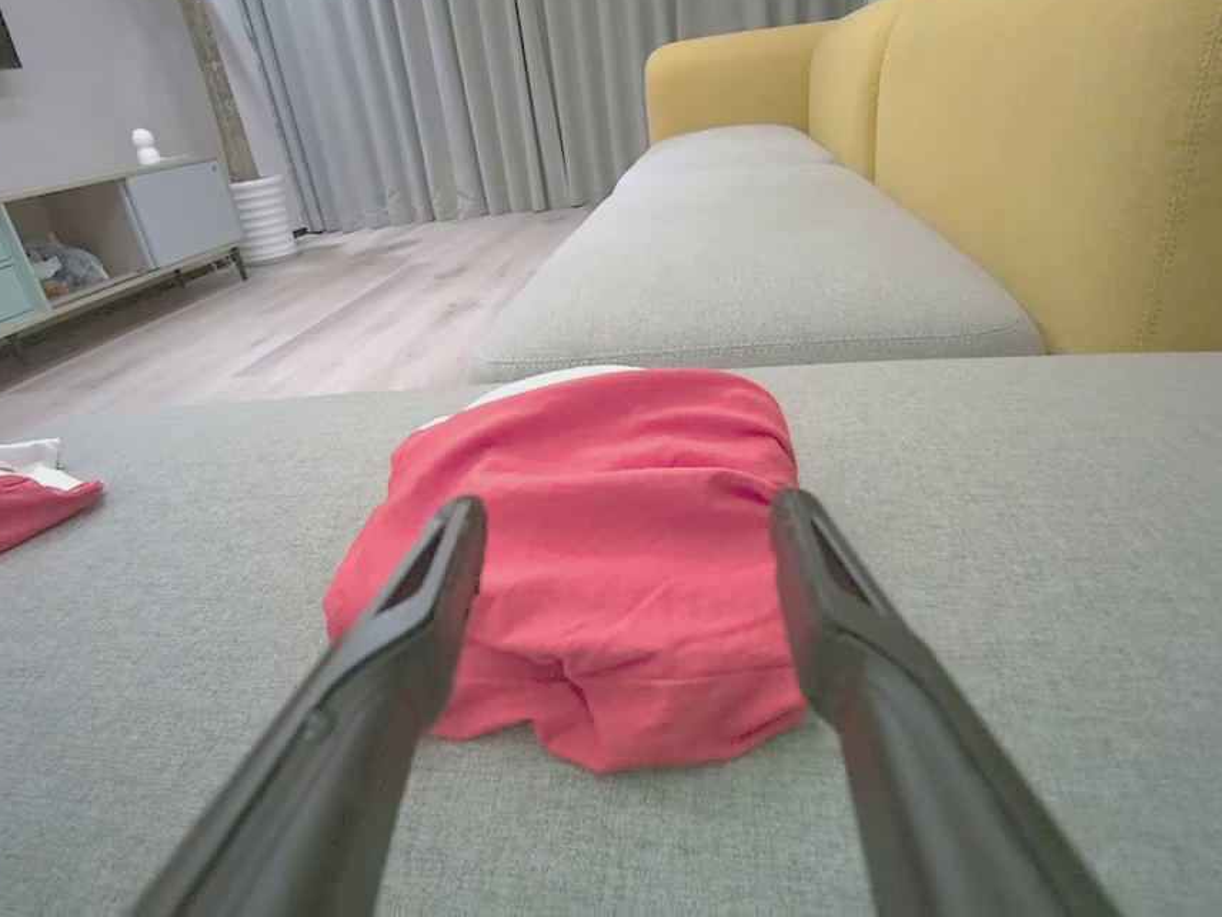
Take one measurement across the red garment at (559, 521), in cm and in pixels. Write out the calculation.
Real span ≈ 13.3 cm
Endpoints: (554, 385), (569, 759)
Apparent span = sqrt((569 - 554)^2 + (759 - 385)^2) = 374 px
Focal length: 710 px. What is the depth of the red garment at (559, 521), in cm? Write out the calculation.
Distance = focal length * real span / apparent span = 710 * 13.3 / 374 = 25.2 cm
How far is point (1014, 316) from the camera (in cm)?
64.8
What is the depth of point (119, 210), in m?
2.420
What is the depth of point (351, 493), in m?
0.369
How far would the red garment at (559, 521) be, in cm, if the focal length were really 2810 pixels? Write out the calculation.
Distance = focal length * real span / apparent span = 2810 * 13.3 / 374 = 99.9 cm
